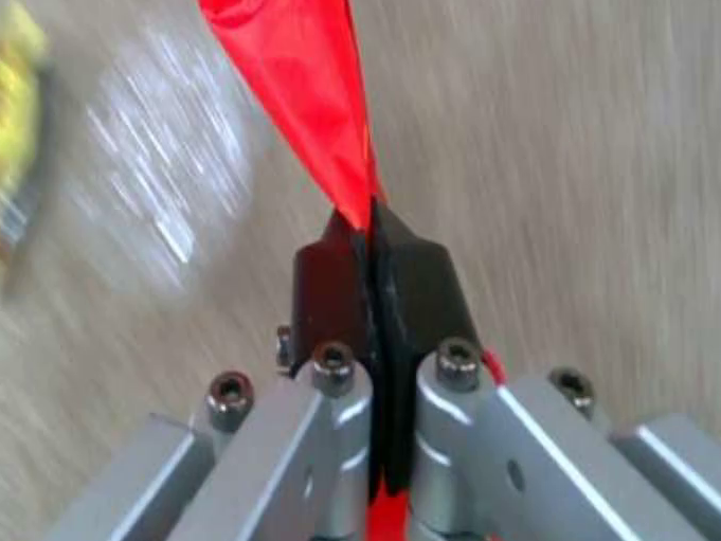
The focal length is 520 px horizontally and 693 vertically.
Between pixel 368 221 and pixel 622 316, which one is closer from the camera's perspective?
pixel 368 221

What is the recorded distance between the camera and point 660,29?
226 mm

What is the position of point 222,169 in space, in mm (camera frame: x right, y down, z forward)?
(-64, -35, 227)

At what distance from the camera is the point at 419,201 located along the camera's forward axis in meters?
0.216

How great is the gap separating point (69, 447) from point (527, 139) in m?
0.215

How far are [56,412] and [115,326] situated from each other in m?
0.036

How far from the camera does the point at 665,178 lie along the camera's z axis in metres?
0.210

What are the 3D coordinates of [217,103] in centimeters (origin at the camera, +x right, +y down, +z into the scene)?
(-6.9, -6.1, 23.6)

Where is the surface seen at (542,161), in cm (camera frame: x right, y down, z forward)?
(7.5, -3.4, 21.6)

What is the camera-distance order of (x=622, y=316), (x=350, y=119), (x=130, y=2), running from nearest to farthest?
(x=350, y=119) < (x=622, y=316) < (x=130, y=2)

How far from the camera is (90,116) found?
9.54 inches

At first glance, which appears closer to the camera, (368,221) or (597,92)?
(368,221)

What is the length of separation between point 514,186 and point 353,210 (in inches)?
4.17

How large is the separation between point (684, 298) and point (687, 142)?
0.163 feet

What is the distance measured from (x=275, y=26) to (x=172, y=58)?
0.147m

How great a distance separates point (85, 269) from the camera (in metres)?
0.222

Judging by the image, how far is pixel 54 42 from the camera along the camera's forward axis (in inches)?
10.10

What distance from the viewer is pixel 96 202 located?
0.754 ft

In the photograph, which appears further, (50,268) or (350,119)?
(50,268)

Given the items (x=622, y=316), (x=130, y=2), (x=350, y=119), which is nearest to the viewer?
(x=350, y=119)

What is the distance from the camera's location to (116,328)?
214 millimetres

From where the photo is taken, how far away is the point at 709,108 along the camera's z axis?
8.46 inches
